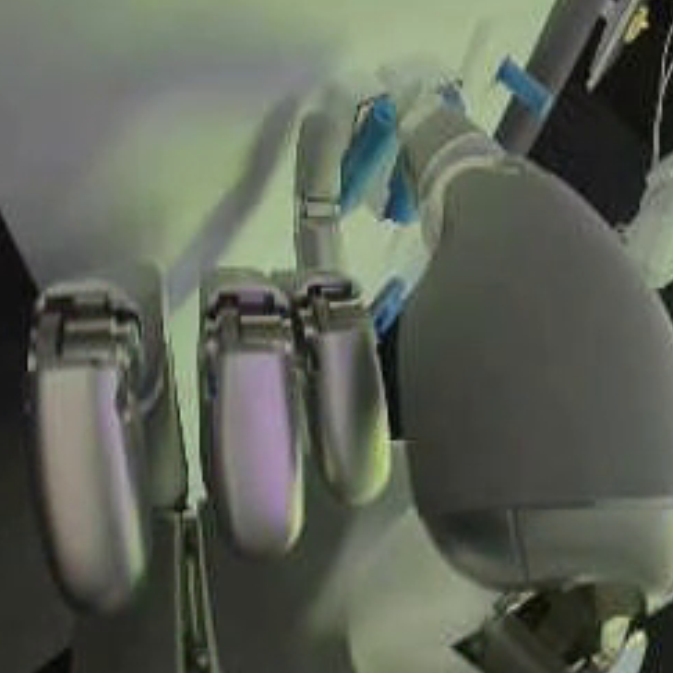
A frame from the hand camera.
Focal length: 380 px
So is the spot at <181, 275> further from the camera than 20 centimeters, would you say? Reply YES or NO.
NO
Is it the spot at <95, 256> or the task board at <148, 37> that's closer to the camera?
the task board at <148, 37>
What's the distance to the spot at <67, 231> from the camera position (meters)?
0.089 meters
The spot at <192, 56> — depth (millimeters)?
84 millimeters
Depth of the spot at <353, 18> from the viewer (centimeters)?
11.2 centimeters
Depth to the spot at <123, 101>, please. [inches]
3.1 inches
